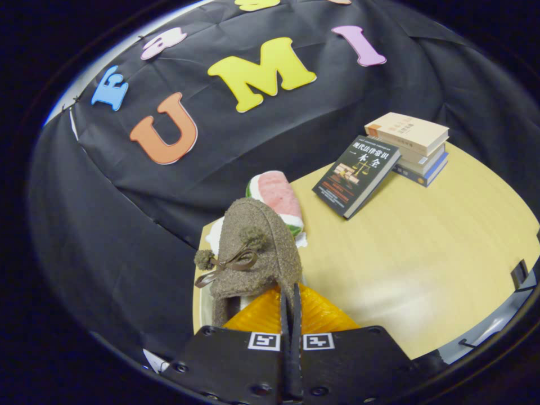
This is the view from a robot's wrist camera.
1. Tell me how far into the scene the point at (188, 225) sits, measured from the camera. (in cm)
98.6 centimetres
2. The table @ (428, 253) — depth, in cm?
27.3 centimetres
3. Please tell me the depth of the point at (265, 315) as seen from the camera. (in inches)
3.7 inches
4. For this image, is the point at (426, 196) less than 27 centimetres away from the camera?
No
